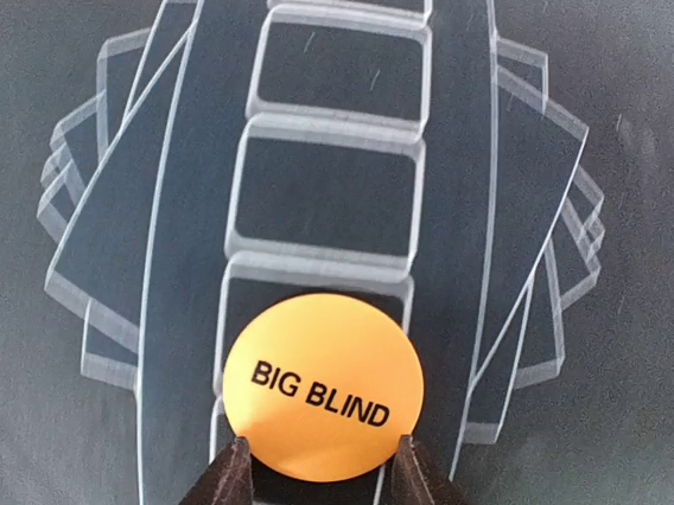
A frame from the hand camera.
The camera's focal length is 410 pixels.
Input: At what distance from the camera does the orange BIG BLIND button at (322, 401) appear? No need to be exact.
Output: 9 cm.
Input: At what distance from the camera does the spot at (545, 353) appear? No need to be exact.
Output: 10 cm.
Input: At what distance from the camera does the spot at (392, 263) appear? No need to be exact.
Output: 10 cm.
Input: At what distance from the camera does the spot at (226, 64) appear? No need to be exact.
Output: 10 cm.
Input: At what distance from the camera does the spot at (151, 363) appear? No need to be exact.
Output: 9 cm.
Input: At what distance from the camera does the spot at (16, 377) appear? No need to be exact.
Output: 9 cm.
